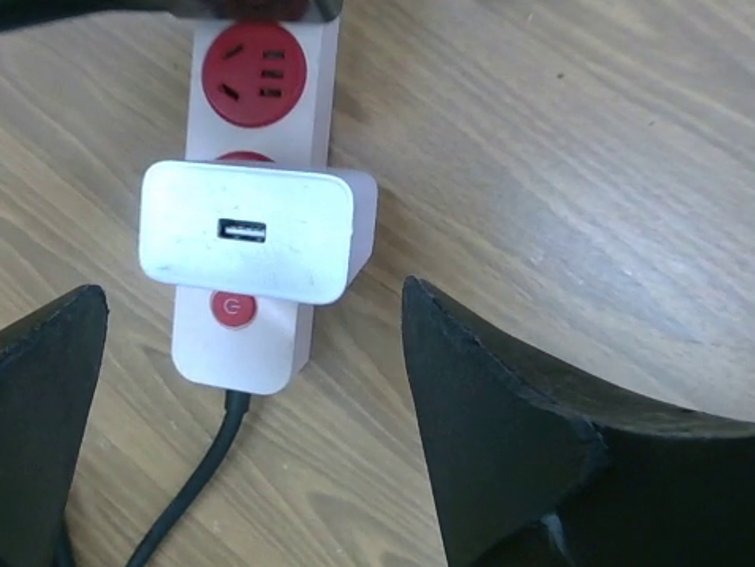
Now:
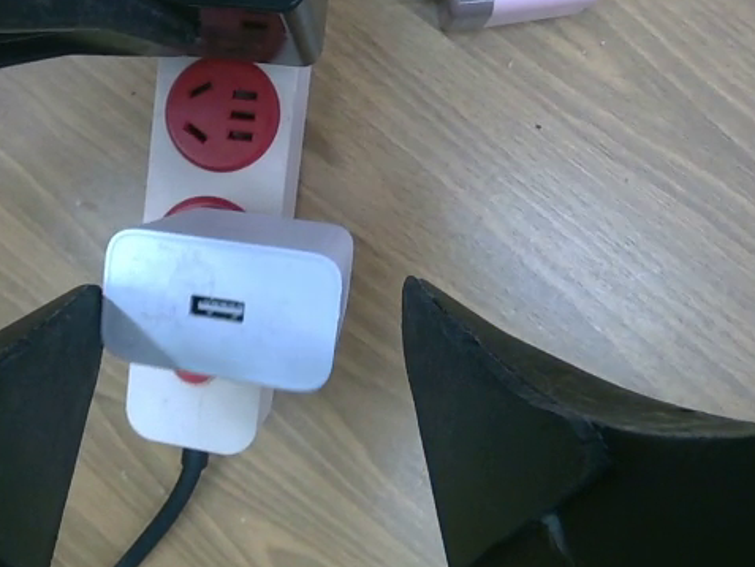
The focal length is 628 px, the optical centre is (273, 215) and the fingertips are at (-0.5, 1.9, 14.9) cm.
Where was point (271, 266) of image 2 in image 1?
[290, 188]
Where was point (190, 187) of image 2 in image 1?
[225, 143]
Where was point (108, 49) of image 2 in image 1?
[140, 4]
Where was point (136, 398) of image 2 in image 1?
[181, 343]
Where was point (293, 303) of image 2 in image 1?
[311, 222]
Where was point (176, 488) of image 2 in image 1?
[220, 432]
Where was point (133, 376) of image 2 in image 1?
[178, 319]
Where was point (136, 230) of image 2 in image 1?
[169, 161]
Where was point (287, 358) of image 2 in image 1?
[307, 274]
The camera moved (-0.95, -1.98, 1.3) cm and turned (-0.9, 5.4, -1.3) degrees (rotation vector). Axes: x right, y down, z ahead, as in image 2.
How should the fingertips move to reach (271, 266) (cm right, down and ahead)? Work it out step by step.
Match in image 1: (290, 188)
Lens distortion: small
With the camera's turn undone = (290, 188) rotated by (0.9, -5.4, 1.3) degrees = (231, 178)
Disparity in y = 178 - 266 = -88 px
Pixels from centre = 178 - 215 = -37 px
Depth = (focal length * move down - pixels from centre * move ahead) / disparity = (628 * (-1.98) - (-37) * 1.3) / (-88) = (-1243.44 - (-48.1)) / (-88) = -1195.34 / (-88) = 13.6 cm
Right of the camera = (x - centre x) * depth / focal length = (271 - 273) * 13.6 / 628 = 0.0 cm
Down from the camera = (y - centre y) * depth / focal length = (266 - 215) * 13.6 / 628 = 1.1 cm
Offset = (right, down, depth) - fingertips = (0.0, 1.1, 13.6) - (-0.5, 1.9, 14.9) = (0.5, -0.8, -1.3) cm
Would the fingertips close on that exact spot? maybe
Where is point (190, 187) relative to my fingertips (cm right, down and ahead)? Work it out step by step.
Match in image 1: (225, 143)
Lens distortion: small
With the camera's turn undone = (225, 143) rotated by (0.9, -5.4, 1.3) degrees = (166, 130)
Disparity in y = 130 - 187 = -57 px
Pixels from centre = 130 - 215 = -85 px
Depth = (focal length * move down - pixels from centre * move ahead) / disparity = (628 * (-1.98) - (-85) * 1.3) / (-57) = (-1243.44 - (-110.5)) / (-57) = -1132.94 / (-57) = 19.9 cm
Right of the camera = (x - centre x) * depth / focal length = (190 - 273) * 19.9 / 628 = -2.6 cm
Down from the camera = (y - centre y) * depth / focal length = (187 - 215) * 19.9 / 628 = -0.9 cm
Offset = (right, down, depth) - fingertips = (-2.6, -0.9, 19.9) - (-0.5, 1.9, 14.9) = (-2.1, -2.8, 5.0) cm
Would the fingertips close on that exact spot? no
